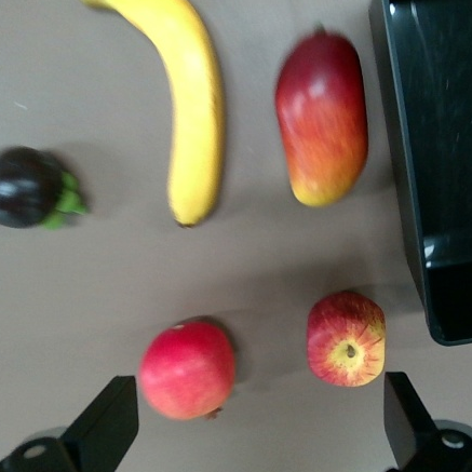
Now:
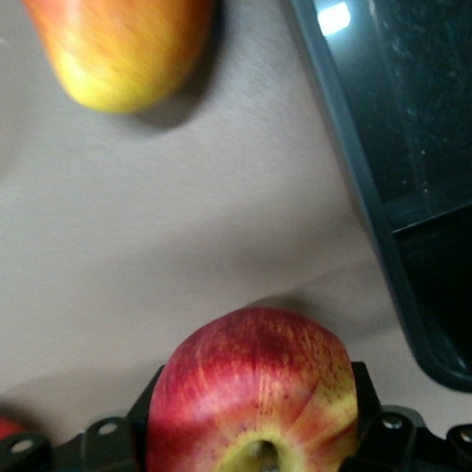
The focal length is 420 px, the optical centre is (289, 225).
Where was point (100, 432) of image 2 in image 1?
on the gripper
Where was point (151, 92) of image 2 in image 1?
[332, 201]
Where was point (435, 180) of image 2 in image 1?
[447, 247]
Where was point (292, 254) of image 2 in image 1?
[370, 270]
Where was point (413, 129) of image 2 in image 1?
[441, 221]
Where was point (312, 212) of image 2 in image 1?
[384, 252]
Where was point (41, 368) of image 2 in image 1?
[234, 305]
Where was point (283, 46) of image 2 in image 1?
[387, 174]
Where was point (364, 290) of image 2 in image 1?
[402, 292]
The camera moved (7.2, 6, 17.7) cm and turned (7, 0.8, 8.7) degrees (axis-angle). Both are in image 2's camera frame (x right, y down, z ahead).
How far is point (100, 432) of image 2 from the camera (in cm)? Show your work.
In image 1: it moves with the camera, so can't triangulate
Depth by eye ≈ 11.0 cm
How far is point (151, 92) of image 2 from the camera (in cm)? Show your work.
In image 1: (332, 201)
Lens distortion: small
Corrected for the turn = (332, 201) rotated by (-7, -0.8, -8.7) degrees = (326, 246)
Parallax in x = 326 - 151 = 175 px
Pixels from centre = 326 - 289 = 37 px
Depth = (focal length · move right - pixels from centre · move ahead) / parallax = (420 · 7.2 - 37 · 17.7) / 175 = (3024 - 654.9) / 175 = 2369.1 / 175 = 13.5 cm
